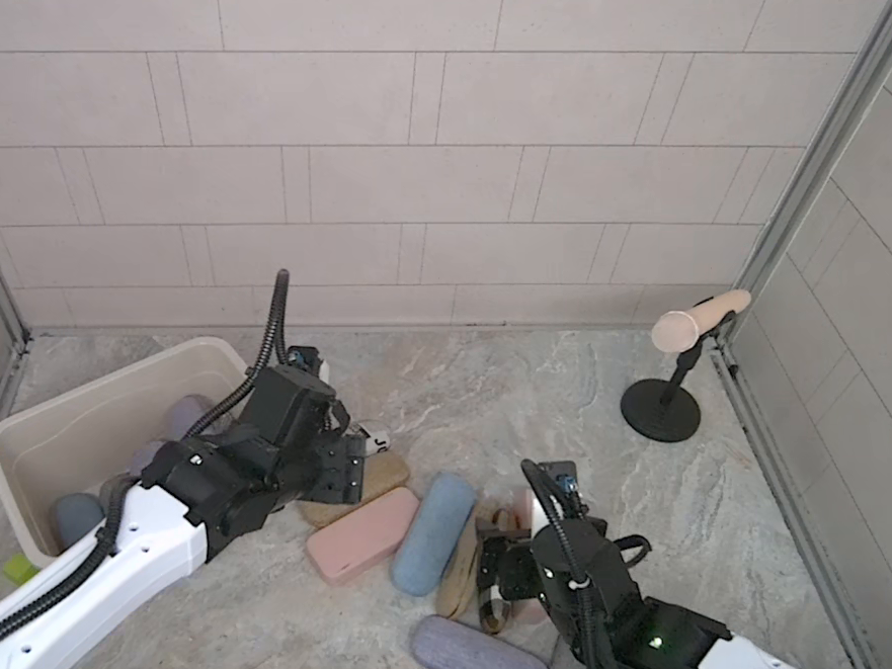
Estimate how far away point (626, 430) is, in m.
1.099
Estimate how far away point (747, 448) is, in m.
1.083
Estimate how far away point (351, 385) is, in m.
1.158
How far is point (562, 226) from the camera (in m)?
1.121
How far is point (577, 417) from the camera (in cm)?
111.8
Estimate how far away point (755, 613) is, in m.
0.914
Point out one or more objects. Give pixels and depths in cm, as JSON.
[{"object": "pink microphone on black stand", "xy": [667, 412], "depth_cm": 110.2}]
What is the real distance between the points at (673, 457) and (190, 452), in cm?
78.0
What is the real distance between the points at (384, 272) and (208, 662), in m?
0.634
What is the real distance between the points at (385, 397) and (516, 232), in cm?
32.0
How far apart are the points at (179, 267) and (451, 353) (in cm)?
45.1
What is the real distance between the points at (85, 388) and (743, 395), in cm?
99.9
